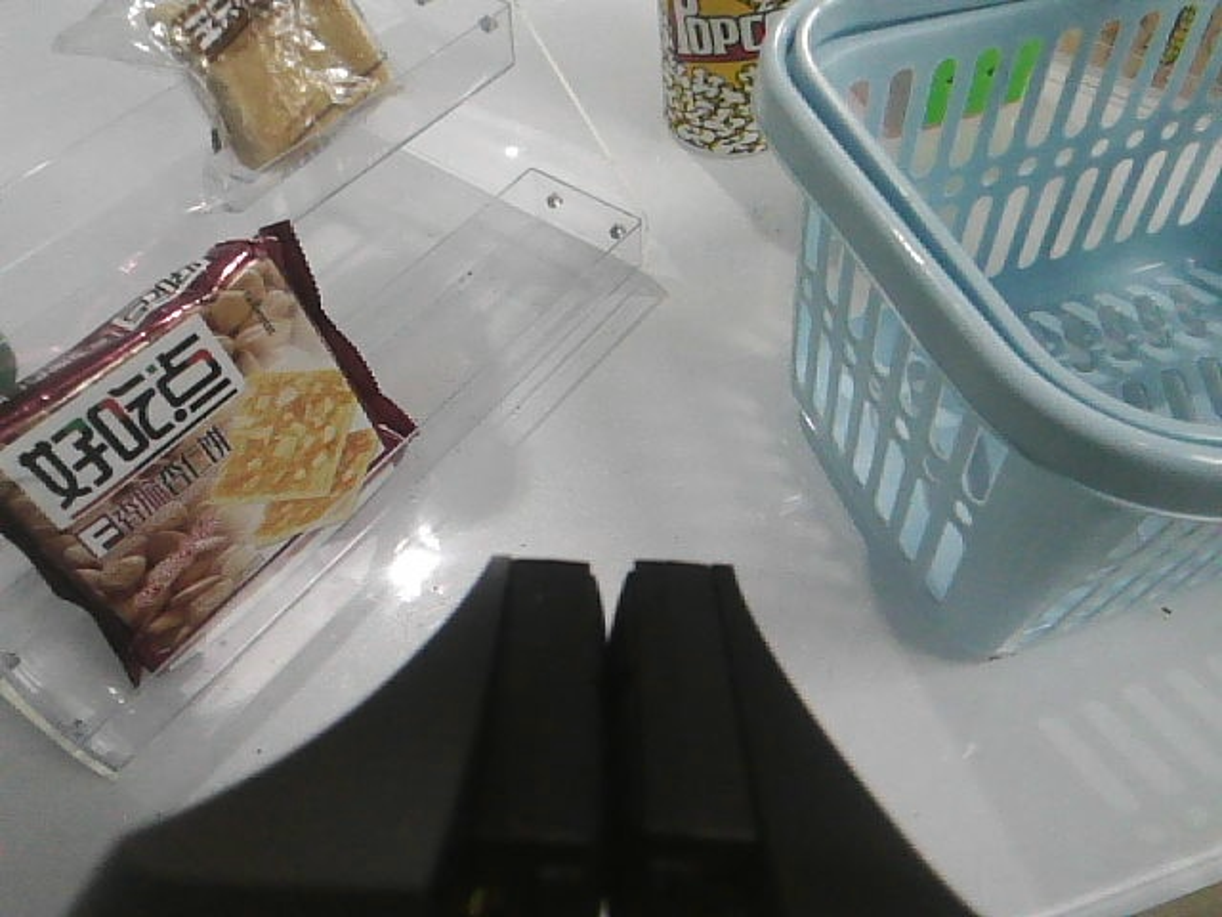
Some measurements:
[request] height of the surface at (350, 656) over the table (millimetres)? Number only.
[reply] 0
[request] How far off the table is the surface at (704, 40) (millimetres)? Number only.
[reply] 78
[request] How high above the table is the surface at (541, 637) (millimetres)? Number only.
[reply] 274
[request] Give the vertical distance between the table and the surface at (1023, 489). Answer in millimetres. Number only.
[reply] 129
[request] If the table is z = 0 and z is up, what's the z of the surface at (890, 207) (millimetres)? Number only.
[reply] 186
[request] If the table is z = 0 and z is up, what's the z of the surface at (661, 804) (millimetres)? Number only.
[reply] 289
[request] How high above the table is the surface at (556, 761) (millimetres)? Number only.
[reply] 286
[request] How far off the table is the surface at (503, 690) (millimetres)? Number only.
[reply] 280
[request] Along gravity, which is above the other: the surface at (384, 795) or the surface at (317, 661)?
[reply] surface at (384, 795)
